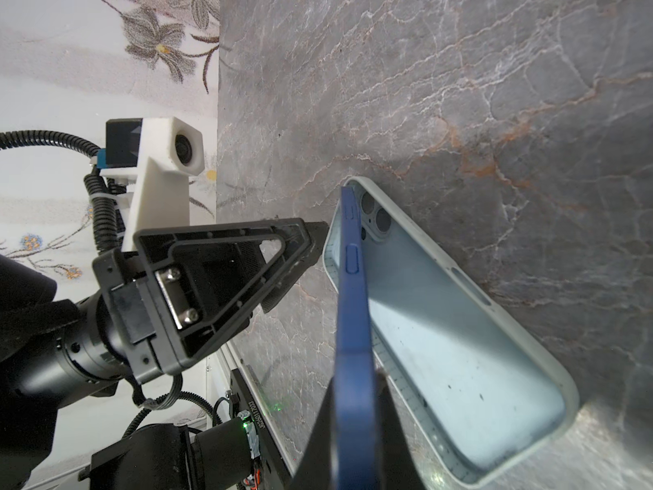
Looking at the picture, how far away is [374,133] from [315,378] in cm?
19.7

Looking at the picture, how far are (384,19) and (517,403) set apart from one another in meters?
0.198

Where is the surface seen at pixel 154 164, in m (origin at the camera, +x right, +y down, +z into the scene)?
(-0.106, -0.048, 0.186)

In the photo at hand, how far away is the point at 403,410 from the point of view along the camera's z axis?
0.531 ft

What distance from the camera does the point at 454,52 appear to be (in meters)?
0.121

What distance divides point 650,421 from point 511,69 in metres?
0.122

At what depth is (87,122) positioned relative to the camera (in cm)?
46.7

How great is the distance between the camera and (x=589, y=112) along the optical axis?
0.267 feet

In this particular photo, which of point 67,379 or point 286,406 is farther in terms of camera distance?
point 286,406

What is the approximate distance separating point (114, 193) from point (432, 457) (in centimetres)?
24.3

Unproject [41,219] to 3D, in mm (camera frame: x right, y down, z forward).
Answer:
(-426, -37, 473)

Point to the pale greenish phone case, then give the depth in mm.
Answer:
(465, 339), 126 mm

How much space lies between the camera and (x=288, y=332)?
0.964 ft

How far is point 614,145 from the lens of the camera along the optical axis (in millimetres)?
77

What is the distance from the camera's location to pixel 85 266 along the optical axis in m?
0.514

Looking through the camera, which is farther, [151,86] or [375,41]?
[151,86]

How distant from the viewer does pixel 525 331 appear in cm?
10.3

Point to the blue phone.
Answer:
(353, 297)
